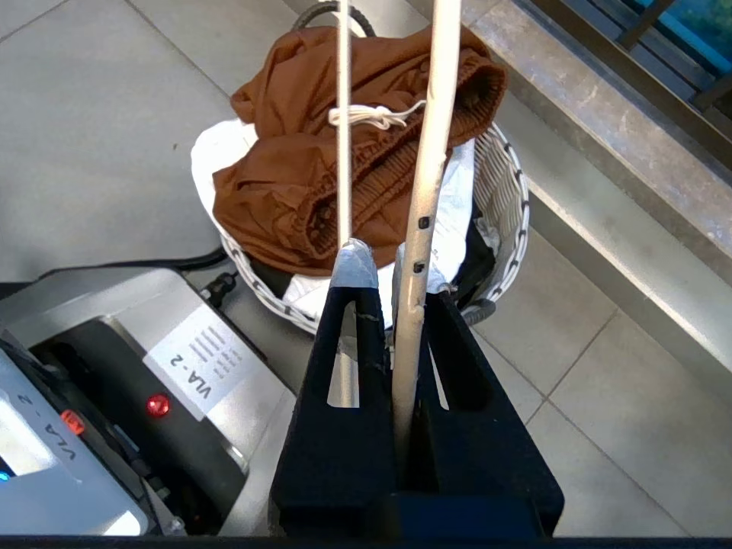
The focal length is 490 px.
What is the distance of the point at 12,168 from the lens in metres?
0.851

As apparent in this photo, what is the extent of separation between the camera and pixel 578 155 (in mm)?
765

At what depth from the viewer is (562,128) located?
73.7 cm

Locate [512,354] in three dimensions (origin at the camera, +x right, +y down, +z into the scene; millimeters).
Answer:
(261, 141, 894)

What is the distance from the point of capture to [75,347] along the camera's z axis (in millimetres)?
559

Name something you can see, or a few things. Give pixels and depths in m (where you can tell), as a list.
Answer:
- hanger (427, 175)
- garment (301, 182): 0.488 m

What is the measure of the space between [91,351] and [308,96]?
1.250ft

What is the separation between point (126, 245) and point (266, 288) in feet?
1.476

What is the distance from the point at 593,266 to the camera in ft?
3.004

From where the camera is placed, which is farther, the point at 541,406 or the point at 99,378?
the point at 541,406

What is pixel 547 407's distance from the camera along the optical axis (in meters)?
0.876

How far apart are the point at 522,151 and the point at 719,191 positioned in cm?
28.8

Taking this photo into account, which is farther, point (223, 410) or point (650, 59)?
point (650, 59)

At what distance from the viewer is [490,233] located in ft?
2.102

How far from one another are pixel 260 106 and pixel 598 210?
58.9cm

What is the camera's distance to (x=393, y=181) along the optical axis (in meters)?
0.488

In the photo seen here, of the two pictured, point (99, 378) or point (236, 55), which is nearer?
point (99, 378)

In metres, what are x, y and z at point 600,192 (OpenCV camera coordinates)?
(0.369, -0.129, 0.795)
